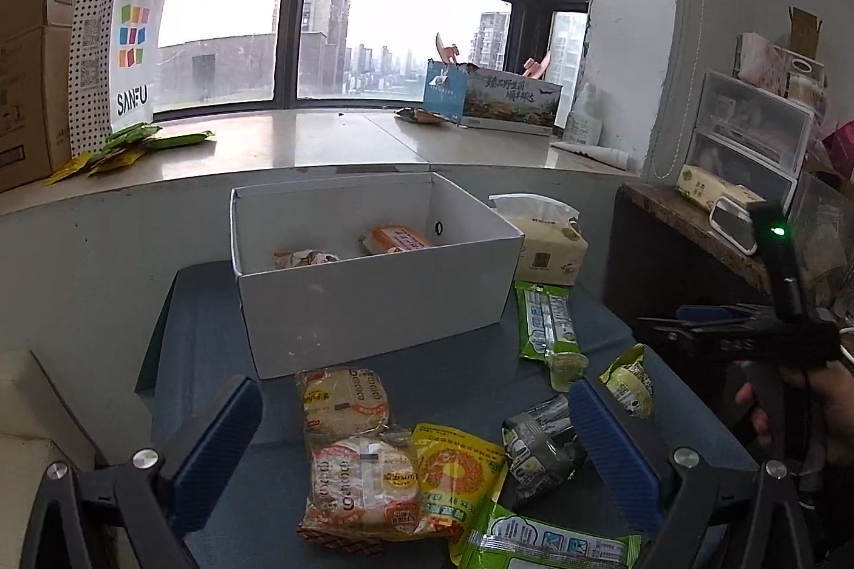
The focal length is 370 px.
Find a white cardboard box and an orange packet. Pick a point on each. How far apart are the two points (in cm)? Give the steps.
White cardboard box: pixel (376, 299), depth: about 33.6 cm
Orange packet: pixel (398, 238), depth: about 48.0 cm
Gap in the image plane: about 6.8 cm
Depth gap = 48.0 - 33.6 = 14.4 cm
Total distance = sqrt(gap in the image plane^2 + depth gap^2) = sqrt(6.8^2 + 14.4^2) = 15.9 cm
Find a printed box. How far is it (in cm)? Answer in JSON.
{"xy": [498, 99], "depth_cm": 84.6}
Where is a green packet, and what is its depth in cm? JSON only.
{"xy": [540, 560], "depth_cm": 18.6}
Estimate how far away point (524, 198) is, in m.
0.487
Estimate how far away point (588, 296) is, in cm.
52.0
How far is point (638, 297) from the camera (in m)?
1.024
